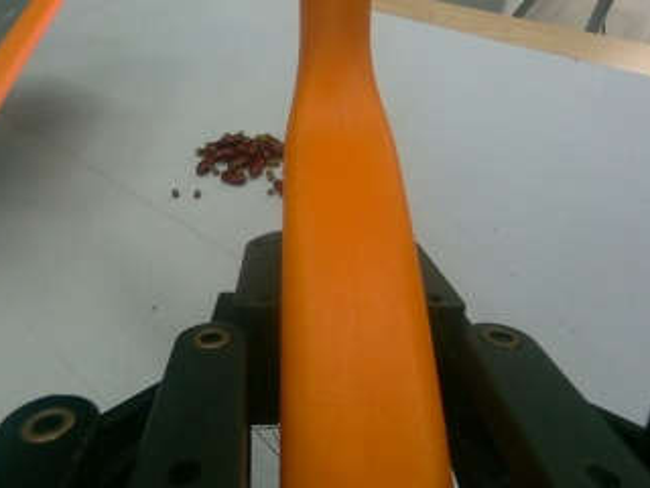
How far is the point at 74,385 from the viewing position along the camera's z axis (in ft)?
0.604

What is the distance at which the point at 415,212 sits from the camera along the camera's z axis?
9.89 inches

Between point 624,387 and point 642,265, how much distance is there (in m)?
0.070

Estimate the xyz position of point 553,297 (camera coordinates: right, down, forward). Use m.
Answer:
(0.107, 0.025, 0.216)

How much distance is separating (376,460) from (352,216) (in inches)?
1.65

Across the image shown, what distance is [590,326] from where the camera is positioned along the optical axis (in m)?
0.207

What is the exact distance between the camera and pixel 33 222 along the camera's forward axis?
245mm

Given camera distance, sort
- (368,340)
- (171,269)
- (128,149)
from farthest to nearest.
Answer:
(128,149), (171,269), (368,340)

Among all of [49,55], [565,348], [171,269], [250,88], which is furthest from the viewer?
[49,55]

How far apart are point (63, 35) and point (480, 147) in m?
0.389

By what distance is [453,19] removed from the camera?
44.9 centimetres

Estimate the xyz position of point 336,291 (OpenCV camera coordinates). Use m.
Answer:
(0.002, 0.008, 0.076)

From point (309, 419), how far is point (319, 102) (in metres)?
0.067

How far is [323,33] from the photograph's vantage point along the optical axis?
11.0 centimetres

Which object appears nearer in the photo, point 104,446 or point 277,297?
point 104,446

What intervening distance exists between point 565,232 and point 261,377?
0.215 meters

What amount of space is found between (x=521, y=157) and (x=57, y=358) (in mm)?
278

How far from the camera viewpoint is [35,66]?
36.6 cm

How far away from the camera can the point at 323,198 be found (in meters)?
0.086

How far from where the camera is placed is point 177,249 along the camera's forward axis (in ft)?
0.766

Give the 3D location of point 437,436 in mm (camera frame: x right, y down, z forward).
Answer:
(16, 28, 65)

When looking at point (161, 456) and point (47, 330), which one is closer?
point (161, 456)

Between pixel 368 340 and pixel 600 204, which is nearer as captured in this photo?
pixel 368 340
